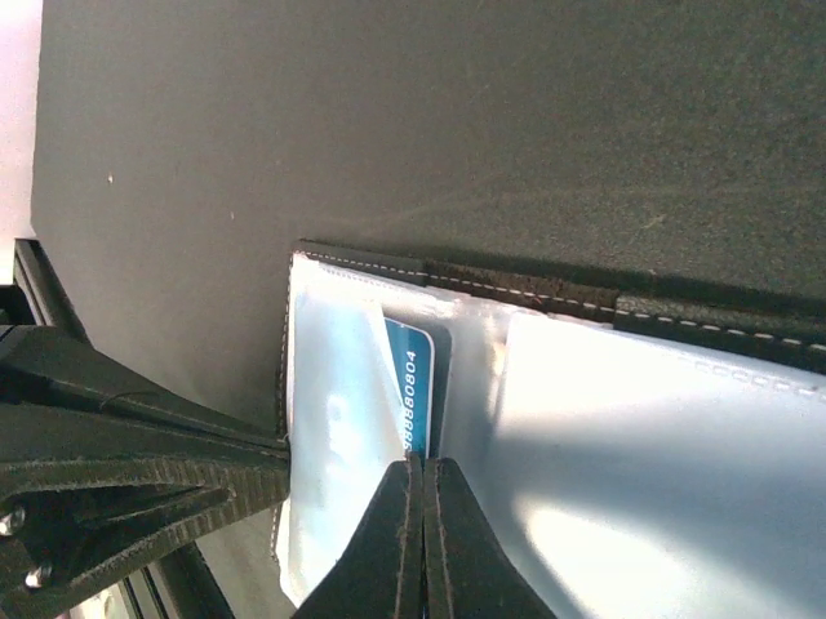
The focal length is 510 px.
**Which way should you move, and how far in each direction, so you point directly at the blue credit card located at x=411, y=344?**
left: 0cm; up: 2cm

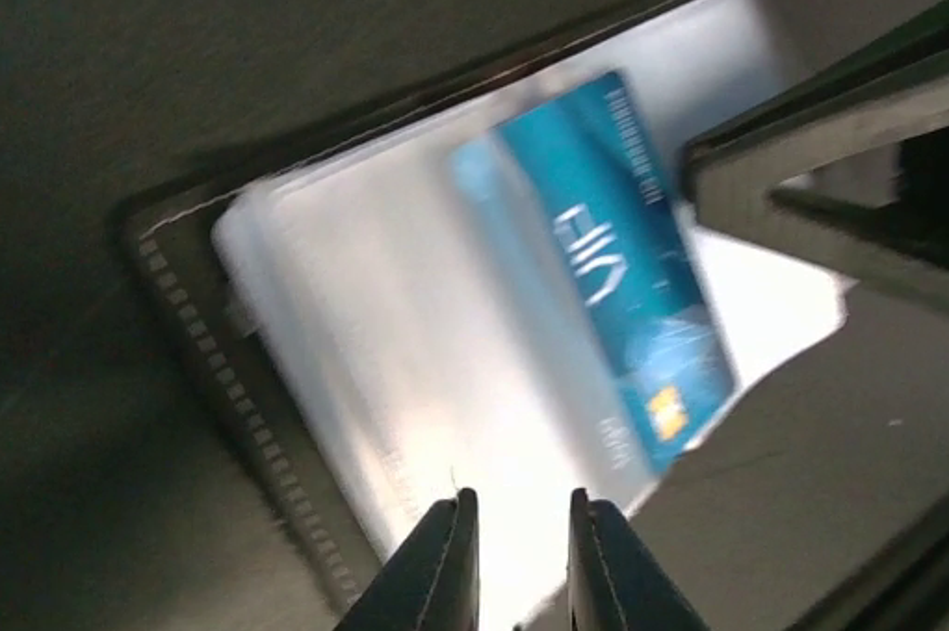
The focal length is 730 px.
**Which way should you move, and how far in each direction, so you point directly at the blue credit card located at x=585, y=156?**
right: 1cm; up: 3cm

